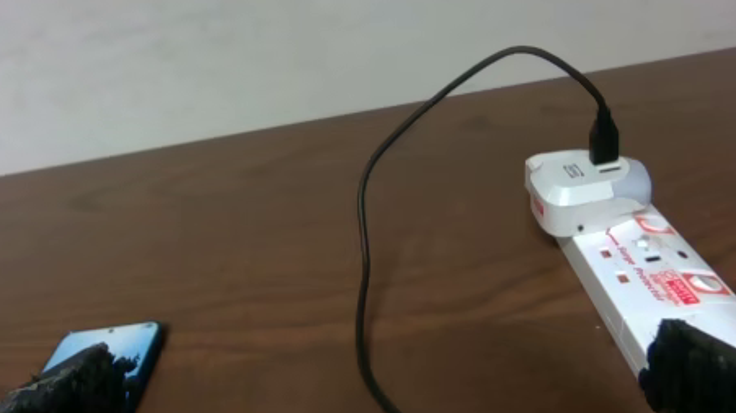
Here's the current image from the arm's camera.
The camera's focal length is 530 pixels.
Query: do i go right to grab the phone @ 133,340?
Result: No
Query: Would a 10 centimeters advance of the TCP along its approach vector fall short of the phone @ 133,340?
Result: Yes
